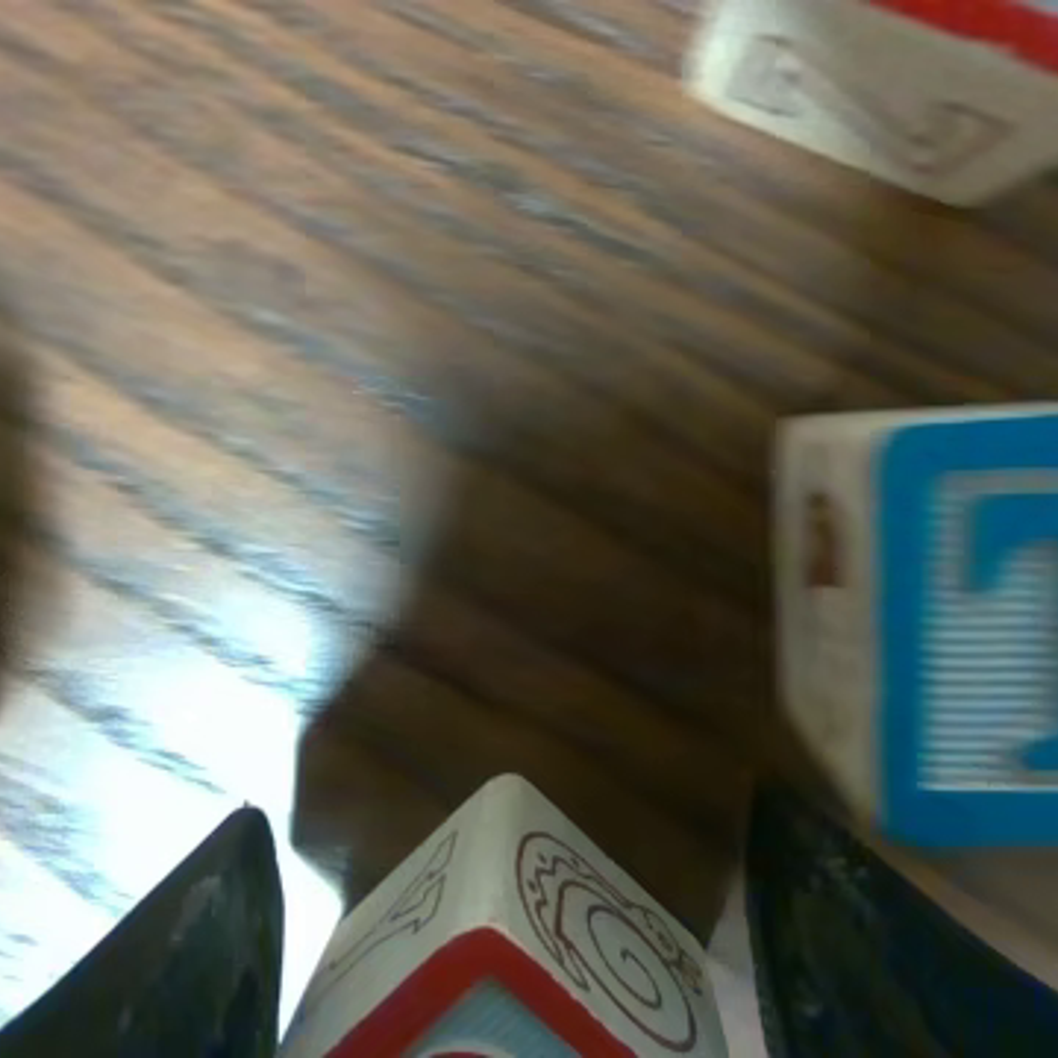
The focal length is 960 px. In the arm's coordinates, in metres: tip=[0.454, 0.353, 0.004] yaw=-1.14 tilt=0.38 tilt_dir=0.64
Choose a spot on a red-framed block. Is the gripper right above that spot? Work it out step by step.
Red-framed block: pixel (495, 947)
Where the gripper would land: (481, 874)
Gap right in the picture: about 0.003 m
Gap up in the picture: about 0.005 m, ignoring height (the point only appears below the landing spot because of the viewpoint)
Picture right, in the arm's axes = (cos(yaw), sin(yaw)) = (cos(-1.14), sin(-1.14)) = (0.418, -0.909)
Picture up, in the arm's axes = (-sin(yaw), cos(yaw)) = (0.909, 0.418)
Move = gap right * picture right + gap up * picture up = 0.003 * (0.418, -0.909) + 0.005 * (0.909, 0.418) = (0.006, -0.001) m
Target = tip + move = (0.454, 0.353) + (0.006, -0.001) = (0.460, 0.352) m
Length of the move = sqrt(0.006^2 + (-0.001)^2) = 0.006 m
Lined up (within 0.02 m)? 0.006 < 0.02, so yes
